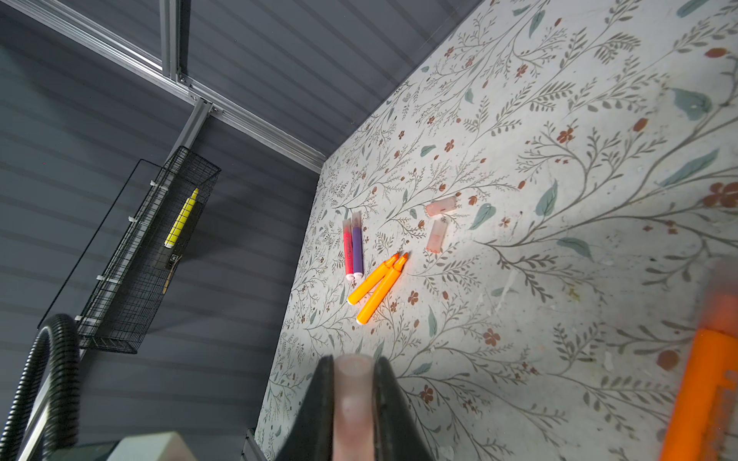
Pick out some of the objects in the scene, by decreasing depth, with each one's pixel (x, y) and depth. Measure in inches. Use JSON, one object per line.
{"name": "black wire basket", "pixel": [117, 316], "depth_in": 21.0}
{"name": "red marker", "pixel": [347, 226], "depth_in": 20.5}
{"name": "yellow marker", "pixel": [172, 237], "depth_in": 19.3}
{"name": "purple marker", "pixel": [358, 264], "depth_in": 17.2}
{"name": "yellow marker", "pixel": [379, 273], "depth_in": 14.8}
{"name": "yellow marker", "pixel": [364, 315], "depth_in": 14.5}
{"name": "pink eraser", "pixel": [448, 204], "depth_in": 12.3}
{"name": "pink eraser", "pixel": [439, 228], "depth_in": 12.2}

